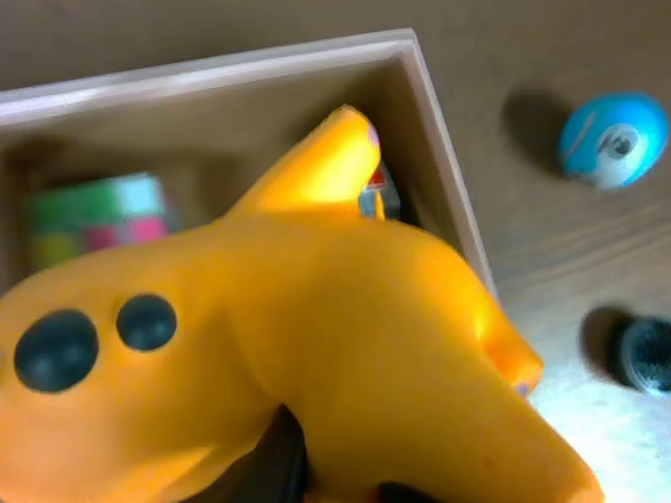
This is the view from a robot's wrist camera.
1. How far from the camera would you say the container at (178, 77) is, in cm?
18.4
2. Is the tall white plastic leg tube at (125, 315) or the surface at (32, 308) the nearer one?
Can't see any tall white plastic leg tube
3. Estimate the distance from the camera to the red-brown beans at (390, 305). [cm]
Not in the image
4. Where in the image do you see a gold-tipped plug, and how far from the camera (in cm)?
Not visible
